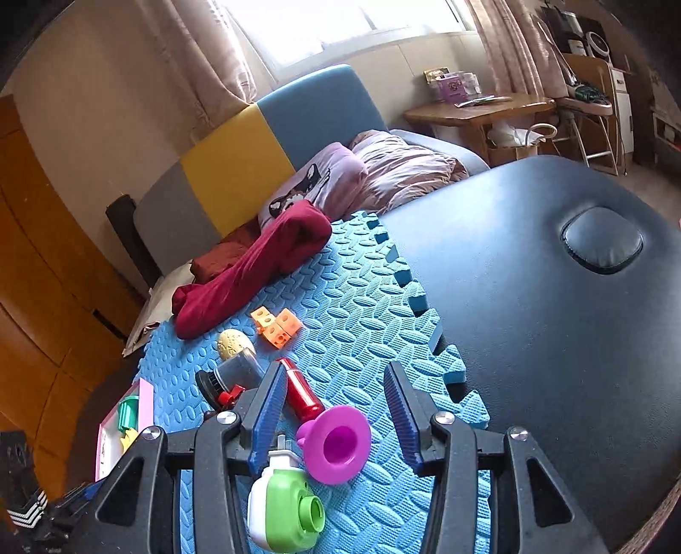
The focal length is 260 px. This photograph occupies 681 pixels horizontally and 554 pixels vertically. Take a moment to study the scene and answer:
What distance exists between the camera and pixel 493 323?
19.6 cm

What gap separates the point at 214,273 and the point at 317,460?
574mm

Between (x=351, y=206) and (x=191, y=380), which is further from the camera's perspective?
(x=351, y=206)

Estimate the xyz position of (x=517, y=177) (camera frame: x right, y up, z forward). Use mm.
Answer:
(314, 208, 334)

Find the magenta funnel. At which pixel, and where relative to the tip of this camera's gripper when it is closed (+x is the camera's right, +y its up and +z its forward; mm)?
(338,443), offset (1, -64, 32)

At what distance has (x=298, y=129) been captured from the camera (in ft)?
2.522

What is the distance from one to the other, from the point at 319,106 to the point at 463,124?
1.597ft

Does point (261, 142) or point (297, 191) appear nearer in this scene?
point (297, 191)

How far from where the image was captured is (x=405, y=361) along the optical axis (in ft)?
0.688

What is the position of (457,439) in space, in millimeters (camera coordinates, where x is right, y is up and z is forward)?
(37, -43, 65)

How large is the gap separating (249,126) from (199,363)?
0.829 m

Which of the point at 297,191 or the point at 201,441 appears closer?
the point at 201,441

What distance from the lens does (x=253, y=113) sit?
0.741m

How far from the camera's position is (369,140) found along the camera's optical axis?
0.702 metres

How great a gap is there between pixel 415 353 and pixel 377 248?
0.555 ft

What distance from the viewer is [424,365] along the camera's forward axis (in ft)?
0.651

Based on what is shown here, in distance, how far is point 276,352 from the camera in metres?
0.286

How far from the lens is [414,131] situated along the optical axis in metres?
0.995
